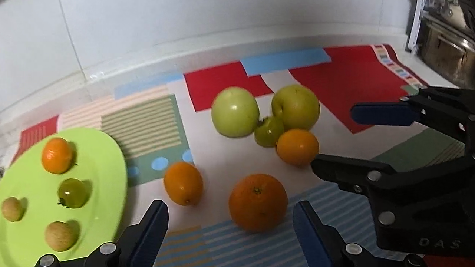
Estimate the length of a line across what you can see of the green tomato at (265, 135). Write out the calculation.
Real span ≈ 3.0 cm
Opposite edges: (260, 145), (276, 118)
Span in pixels = √((276 - 260)² + (145 - 118)²) = 31 px
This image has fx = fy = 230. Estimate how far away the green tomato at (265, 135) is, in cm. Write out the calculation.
Depth = focal length · real span / span in pixels = 230 · 3.0 / 31 = 22.3 cm
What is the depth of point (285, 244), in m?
0.150
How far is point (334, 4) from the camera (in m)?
0.327
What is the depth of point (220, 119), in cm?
21.7
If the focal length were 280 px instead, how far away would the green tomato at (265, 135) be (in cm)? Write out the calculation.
Depth = focal length · real span / span in pixels = 280 · 3.0 / 31 = 27.1 cm
